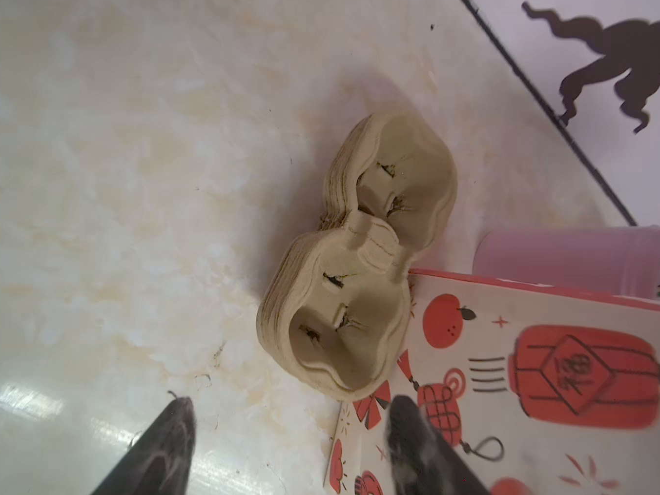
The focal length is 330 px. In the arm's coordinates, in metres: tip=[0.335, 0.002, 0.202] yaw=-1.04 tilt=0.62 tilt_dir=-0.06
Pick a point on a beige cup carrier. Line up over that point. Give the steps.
Beige cup carrier: pixel (356, 267)
Going straight down, the gripper lands at: (198, 308)
Error right in the image ≈ 0.112 m
Error up in the image ≈ 0.031 m
Image right, in the arm's axes = (cos(yaw), sin(yaw)) = (cos(-1.04), sin(-1.04)) = (0.506, -0.862)
Image up, in the arm's axes = (-sin(yaw), cos(yaw)) = (0.862, 0.506)
Move = error right × image right + error up × image up = 0.112 × (0.506, -0.862) + 0.031 × (0.862, 0.506) = (0.083, -0.081) m
Goal = tip + move = (0.335, 0.002) + (0.083, -0.081) = (0.418, -0.079) m
Distance to move = √(0.083² + (-0.081)²) = 0.116 m
Already lined up (within 0.02 m)? 0.116 ≥ 0.02, so no
